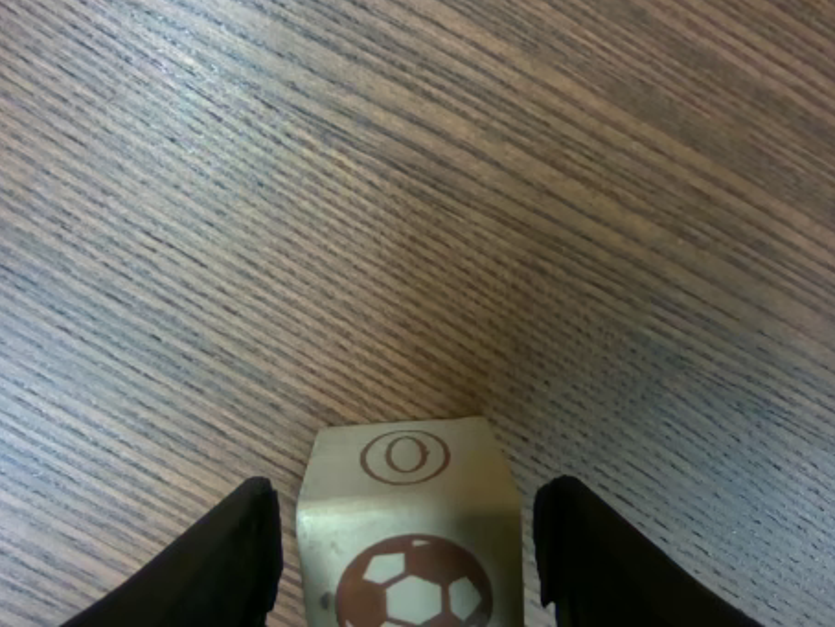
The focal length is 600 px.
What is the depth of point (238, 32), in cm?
9.6
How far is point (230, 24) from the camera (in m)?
0.096
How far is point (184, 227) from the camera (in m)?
0.101
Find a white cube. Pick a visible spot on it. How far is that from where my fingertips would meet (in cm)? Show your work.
Where the fingertips would meet: pixel (410, 509), depth ≈ 9.5 cm
White cube: pixel (409, 506), depth ≈ 7.9 cm
Forward = object depth - fingertip depth = 7.9 - 9.5 = -1.6 cm
Right of the fingertips ≈ 0.0 cm
Down from the fingertips ≈ -0.6 cm
Distance = √(forward² + right² + down²) = √((-1.6)² + 0.0² + (-0.6)²) = 1.7 cm
